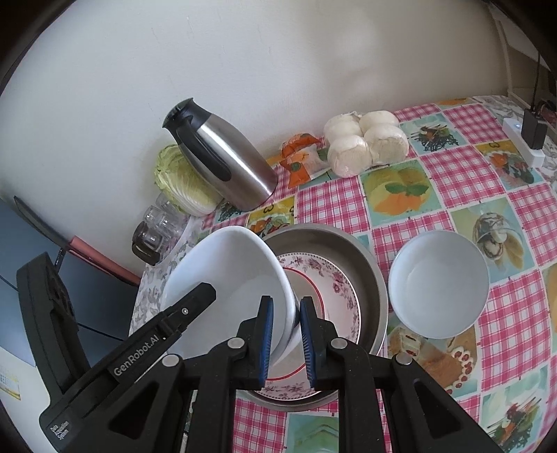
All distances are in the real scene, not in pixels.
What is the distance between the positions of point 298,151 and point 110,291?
4.935ft

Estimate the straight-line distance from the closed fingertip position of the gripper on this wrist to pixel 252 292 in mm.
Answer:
41

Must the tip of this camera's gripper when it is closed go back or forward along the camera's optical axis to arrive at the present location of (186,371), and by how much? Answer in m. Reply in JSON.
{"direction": "back", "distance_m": 0.066}

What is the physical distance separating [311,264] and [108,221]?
113.2cm

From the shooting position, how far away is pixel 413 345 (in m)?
0.193

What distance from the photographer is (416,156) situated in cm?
30.3

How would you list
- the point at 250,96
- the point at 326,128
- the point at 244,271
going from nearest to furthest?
the point at 244,271 → the point at 326,128 → the point at 250,96

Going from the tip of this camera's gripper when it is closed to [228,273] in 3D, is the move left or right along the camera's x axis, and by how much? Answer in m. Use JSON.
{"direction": "left", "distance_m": 0.044}

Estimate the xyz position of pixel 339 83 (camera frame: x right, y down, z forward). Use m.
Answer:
(0.134, -0.375, 0.379)

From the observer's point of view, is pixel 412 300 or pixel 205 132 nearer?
pixel 412 300

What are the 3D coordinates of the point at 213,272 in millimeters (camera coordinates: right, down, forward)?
(-55, 22, 164)

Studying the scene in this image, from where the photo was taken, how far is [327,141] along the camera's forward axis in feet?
1.199

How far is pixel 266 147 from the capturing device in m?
0.549

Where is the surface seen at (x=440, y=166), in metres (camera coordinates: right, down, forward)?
(0.263, -0.132, 0.264)

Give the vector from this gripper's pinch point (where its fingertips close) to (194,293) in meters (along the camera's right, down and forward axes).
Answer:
(-0.067, 0.000, 0.020)

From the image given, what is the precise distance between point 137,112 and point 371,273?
693 mm

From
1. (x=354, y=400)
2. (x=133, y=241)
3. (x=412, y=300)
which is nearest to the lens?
(x=354, y=400)

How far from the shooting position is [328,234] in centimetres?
26.0

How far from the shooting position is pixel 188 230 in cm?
58.7

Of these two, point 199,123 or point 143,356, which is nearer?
point 143,356

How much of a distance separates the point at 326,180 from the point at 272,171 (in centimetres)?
13.7

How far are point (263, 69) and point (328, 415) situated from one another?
637 mm

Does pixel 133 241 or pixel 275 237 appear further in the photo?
pixel 133 241

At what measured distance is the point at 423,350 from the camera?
183 mm

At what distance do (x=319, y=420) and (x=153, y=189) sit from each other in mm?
843

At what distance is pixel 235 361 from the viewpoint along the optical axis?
69mm

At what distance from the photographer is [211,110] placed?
0.450 meters
